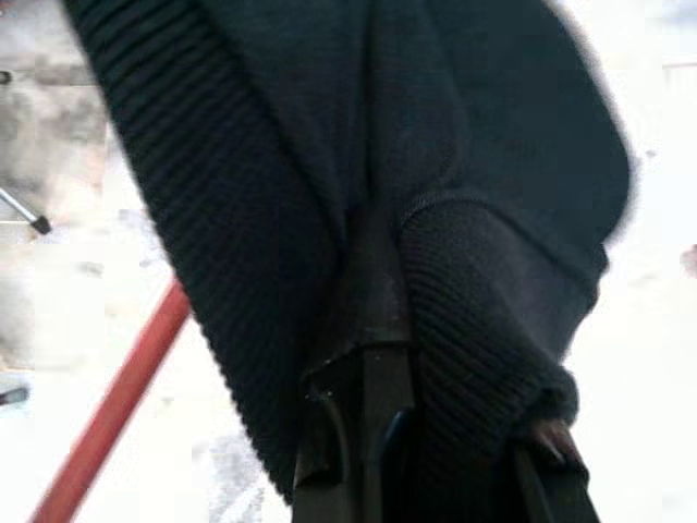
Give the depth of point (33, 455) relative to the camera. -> Seen from the camera, point (33, 455) lies at a depth of 78.5 centimetres.
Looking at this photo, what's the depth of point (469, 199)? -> The camera is separated from point (469, 199) by 9.5 centimetres.
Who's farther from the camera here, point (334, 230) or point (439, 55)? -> Between point (334, 230) and point (439, 55), the greater distance from the camera belongs to point (439, 55).
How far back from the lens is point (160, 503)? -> From where the picture was taken, point (160, 503) is about 72.7 centimetres away.
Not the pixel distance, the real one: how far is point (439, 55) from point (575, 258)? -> The distance from point (439, 55) to point (575, 258) is 6.3 centimetres.
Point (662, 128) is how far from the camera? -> The distance between the lens and point (662, 128) is 72.5 centimetres.
